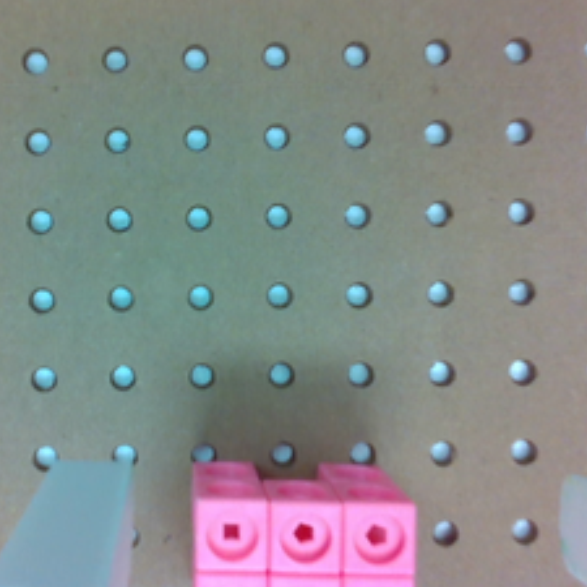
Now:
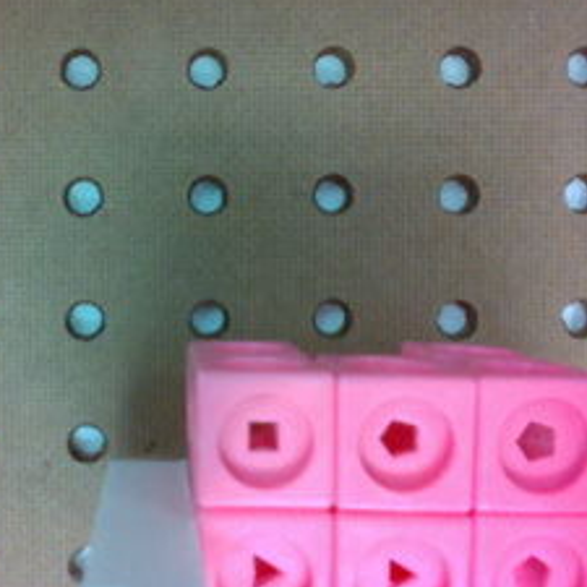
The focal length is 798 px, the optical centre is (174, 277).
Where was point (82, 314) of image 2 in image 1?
[122, 452]
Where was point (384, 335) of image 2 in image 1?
[316, 464]
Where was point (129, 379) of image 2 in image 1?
[153, 495]
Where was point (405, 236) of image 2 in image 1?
[328, 401]
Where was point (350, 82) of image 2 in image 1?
[291, 305]
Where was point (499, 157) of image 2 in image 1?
[386, 351]
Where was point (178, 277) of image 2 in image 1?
[184, 429]
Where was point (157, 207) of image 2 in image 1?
[170, 384]
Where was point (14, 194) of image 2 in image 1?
[79, 377]
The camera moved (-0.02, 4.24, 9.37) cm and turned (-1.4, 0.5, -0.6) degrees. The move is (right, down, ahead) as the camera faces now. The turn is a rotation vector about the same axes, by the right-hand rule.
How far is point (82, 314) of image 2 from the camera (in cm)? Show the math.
In image 1: (122, 452)
Lens distortion: small
Corrected for the turn = (122, 452) rotated by (1.4, -0.5, 0.6) degrees = (114, 431)
Shift in y = 431 - 314 = 117 px
Pixels from centre = 431 - 277 = 154 px
Depth = (focal length · move down - pixels from centre · move ahead) / shift = (798 · 4.24 - 154 · 9.37) / 117 = (3383.52 - 1442.98) / 117 = 1940.54 / 117 = 16.6 cm
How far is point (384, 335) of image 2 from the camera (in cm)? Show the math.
In image 1: (316, 464)
Lens distortion: small
Corrected for the turn = (316, 464) rotated by (1.4, -0.5, 0.6) degrees = (306, 445)
Shift in y = 445 - 335 = 110 px
Pixels from centre = 445 - 277 = 168 px
Depth = (focal length · move down - pixels from centre · move ahead) / shift = (798 · 4.24 - 168 · 9.37) / 110 = (3383.52 - 1574.16) / 110 = 1809.36 / 110 = 16.4 cm
